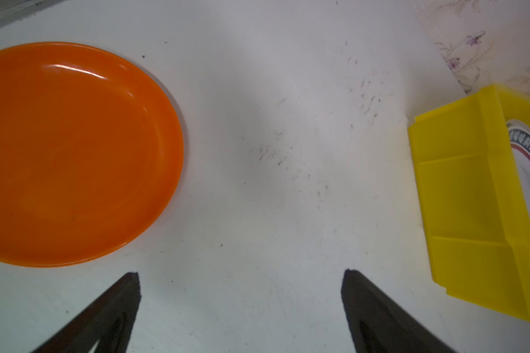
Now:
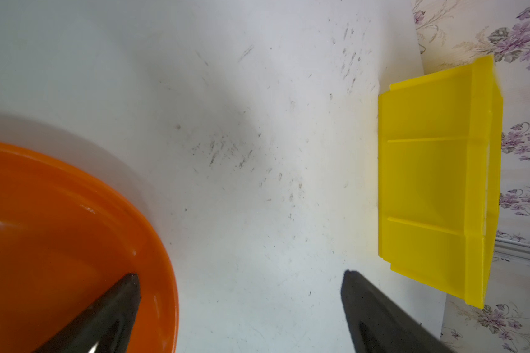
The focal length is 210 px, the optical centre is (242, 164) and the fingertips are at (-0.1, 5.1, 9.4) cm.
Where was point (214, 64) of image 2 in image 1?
[262, 107]
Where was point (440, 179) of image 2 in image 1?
[475, 193]
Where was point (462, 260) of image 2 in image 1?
[516, 275]
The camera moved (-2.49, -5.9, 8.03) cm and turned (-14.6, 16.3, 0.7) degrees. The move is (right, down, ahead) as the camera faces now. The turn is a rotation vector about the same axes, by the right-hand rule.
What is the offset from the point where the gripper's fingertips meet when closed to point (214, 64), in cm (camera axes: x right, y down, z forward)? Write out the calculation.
Same point in image 1: (262, 107)
Lens distortion: small, but non-square pixels can throw off triangulation
Depth by eye ≈ 12.9 cm
Right of the camera ≈ -1.7 cm
Down from the camera ≈ -5.7 cm
From the fingertips = (right, down, depth) - fingertips = (-1.7, -5.7, 12.9) - (-0.1, 5.1, 9.4) = (-1.6, -10.8, 3.5) cm
Between the fingers? no
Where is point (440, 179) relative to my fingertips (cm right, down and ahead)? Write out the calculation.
Same point in image 1: (475, 193)
Lens distortion: small
With the camera's turn undone = (475, 193) rotated by (14.6, -16.3, -0.7) degrees = (372, 136)
Disparity in x = 372 - 440 = -68 px
Pixels from centre = 372 - 242 = 130 px
Depth = (focal length * move right - pixels from centre * move ahead) / disparity = (210 * (-2.49) - 130 * 8.03) / (-68) = (-522.9 - 1043.9) / (-68) = -1566.8 / (-68) = 23.0 cm
Right of the camera = (x - centre x) * depth / focal length = (440 - 242) * 23.0 / 210 = 21.7 cm
Down from the camera = (y - centre y) * depth / focal length = (179 - 164) * 23.0 / 210 = 1.6 cm
From the fingertips = (right, down, depth) - fingertips = (21.7, 1.6, 23.0) - (-0.1, 5.1, 9.4) = (21.8, -3.5, 13.6) cm
Between the fingers? no
